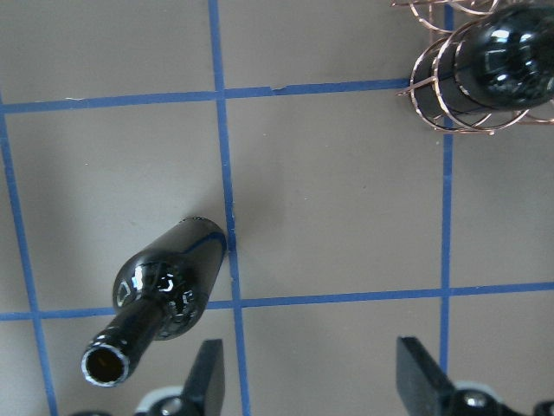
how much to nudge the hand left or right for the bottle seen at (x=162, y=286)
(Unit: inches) 3.8 inches left
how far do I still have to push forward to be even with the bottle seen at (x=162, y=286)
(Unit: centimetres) ~12.8 centimetres
